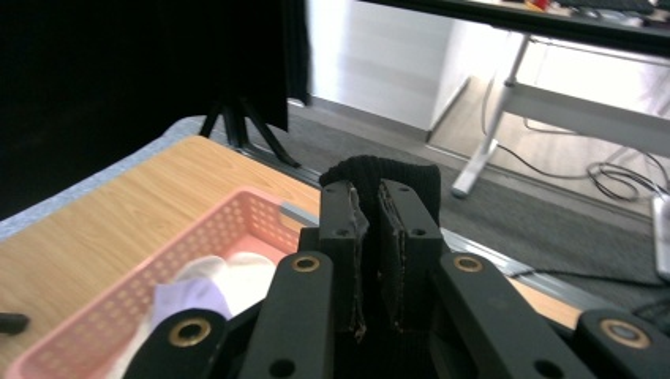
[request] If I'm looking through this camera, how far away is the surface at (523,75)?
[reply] About 157.3 cm
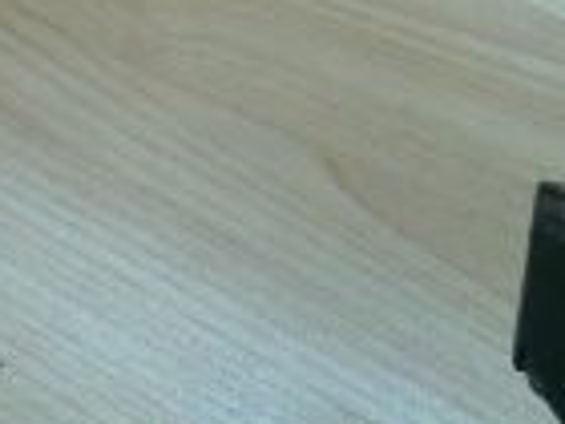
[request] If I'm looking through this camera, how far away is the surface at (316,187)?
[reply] About 17.5 cm
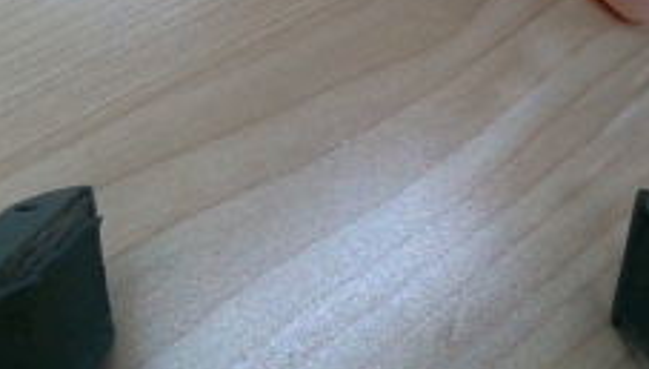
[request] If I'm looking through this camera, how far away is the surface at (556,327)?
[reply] About 10.4 cm
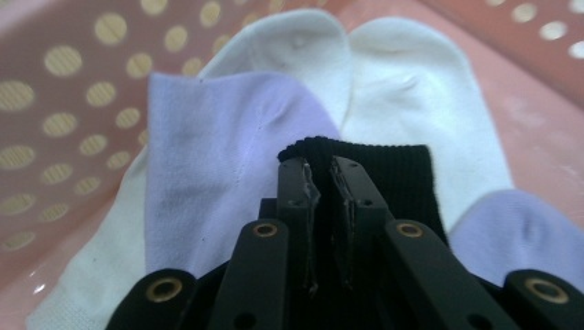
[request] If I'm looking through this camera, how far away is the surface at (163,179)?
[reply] About 10.8 cm
